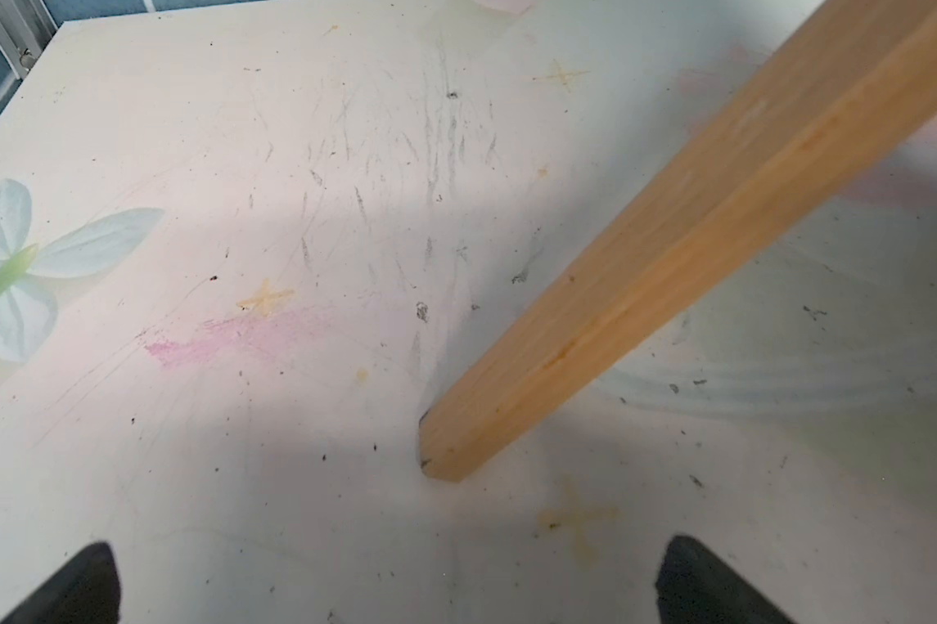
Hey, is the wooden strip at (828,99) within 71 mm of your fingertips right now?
no
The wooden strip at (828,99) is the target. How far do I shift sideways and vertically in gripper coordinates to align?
right: 61 mm and up: 69 mm
